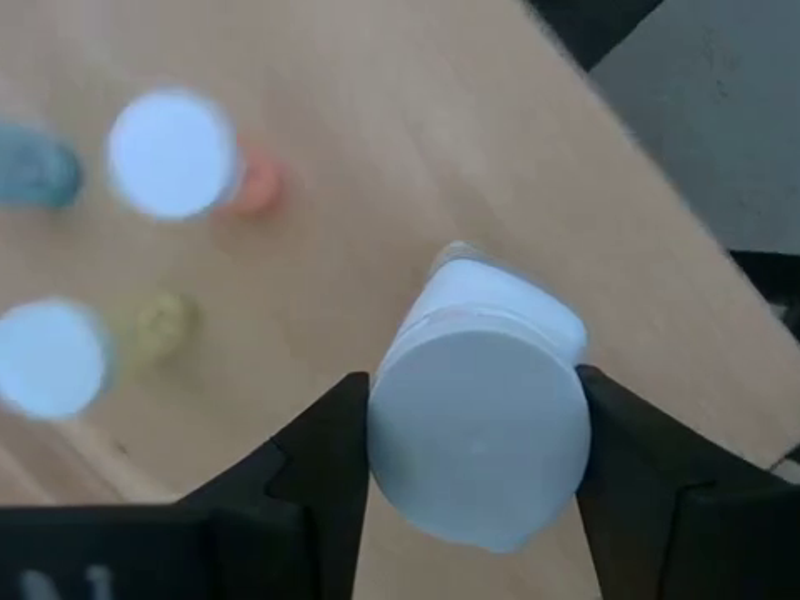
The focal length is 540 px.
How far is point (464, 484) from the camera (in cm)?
9.1
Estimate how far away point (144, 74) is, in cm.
16.5
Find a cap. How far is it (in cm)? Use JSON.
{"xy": [47, 340], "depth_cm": 11.5}
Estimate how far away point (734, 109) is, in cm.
104.4
